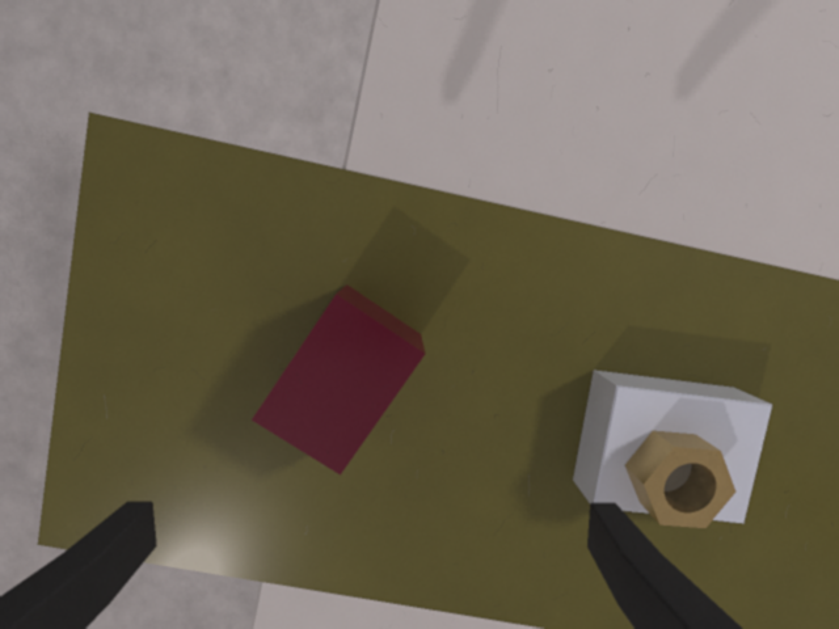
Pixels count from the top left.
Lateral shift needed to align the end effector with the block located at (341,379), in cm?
Around 2.3 cm to the left.
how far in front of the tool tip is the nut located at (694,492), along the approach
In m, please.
Around 0.122 m forward.
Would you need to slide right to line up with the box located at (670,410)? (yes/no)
yes
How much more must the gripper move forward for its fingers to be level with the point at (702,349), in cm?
Roughly 16.4 cm ahead of the tips.
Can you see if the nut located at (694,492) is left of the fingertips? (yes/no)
no
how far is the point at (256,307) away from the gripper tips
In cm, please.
It measures 17.5 cm.
